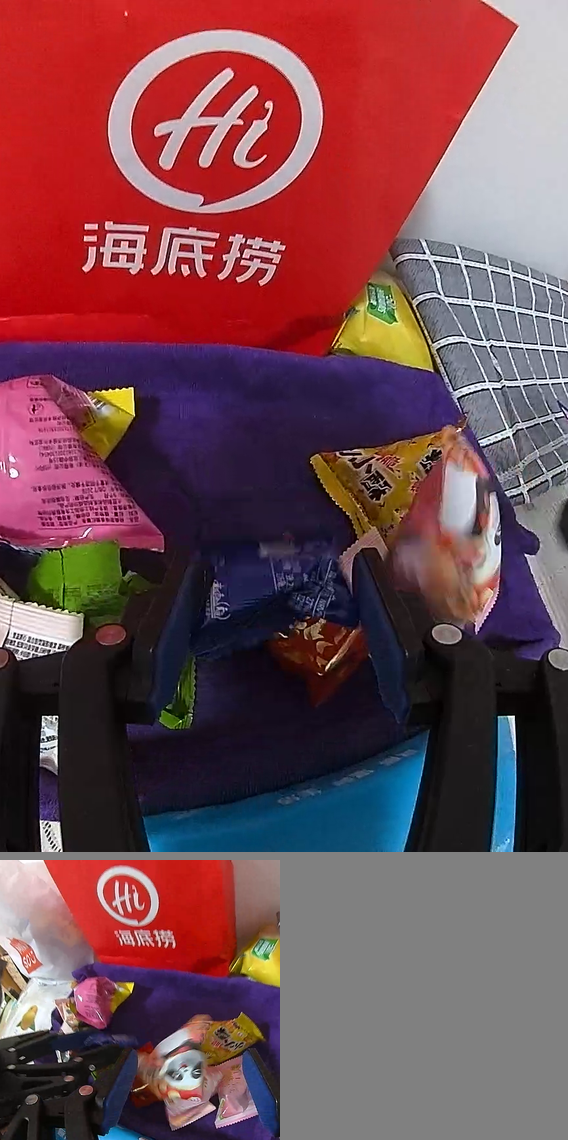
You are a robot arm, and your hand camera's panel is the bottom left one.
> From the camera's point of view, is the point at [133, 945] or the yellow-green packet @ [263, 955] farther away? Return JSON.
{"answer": "point at [133, 945]"}
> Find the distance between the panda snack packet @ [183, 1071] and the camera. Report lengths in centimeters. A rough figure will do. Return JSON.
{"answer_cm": 15}
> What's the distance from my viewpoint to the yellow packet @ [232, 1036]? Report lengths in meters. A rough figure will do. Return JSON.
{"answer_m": 0.18}
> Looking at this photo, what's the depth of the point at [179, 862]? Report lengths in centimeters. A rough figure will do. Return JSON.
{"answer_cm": 15}
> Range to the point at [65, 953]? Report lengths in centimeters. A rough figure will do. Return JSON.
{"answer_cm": 34}
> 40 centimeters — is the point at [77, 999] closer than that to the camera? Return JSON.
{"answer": true}
